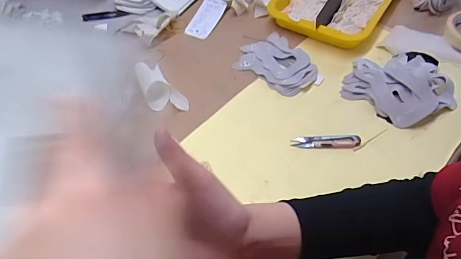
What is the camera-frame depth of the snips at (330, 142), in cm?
56.9
